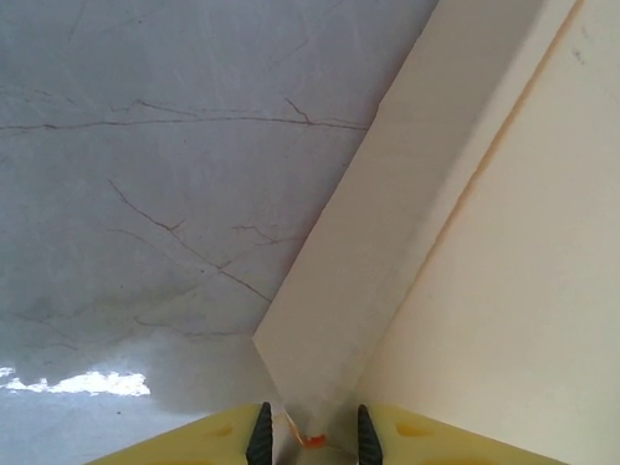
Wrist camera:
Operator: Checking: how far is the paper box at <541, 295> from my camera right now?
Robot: Approximately 0.102 meters.
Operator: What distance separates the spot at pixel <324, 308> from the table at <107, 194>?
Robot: Approximately 0.050 meters.
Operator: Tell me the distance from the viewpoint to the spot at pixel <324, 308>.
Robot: Approximately 0.098 meters.
